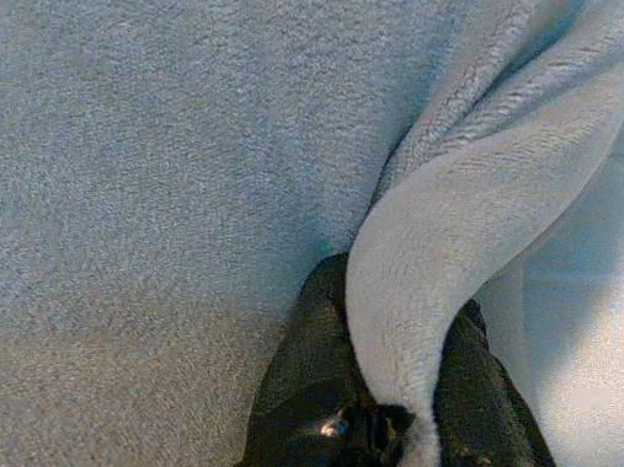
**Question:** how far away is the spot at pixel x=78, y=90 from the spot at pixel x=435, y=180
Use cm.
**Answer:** Approx. 5.6 cm

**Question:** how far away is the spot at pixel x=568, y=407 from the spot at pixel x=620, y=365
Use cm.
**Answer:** Approx. 1.4 cm

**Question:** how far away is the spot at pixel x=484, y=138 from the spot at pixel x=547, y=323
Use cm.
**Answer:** Approx. 4.6 cm

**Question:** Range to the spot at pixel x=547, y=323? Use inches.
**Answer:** Approx. 4.0 in

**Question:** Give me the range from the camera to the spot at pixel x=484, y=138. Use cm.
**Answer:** Approx. 7.8 cm

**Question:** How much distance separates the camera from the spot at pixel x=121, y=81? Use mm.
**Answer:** Approx. 80 mm

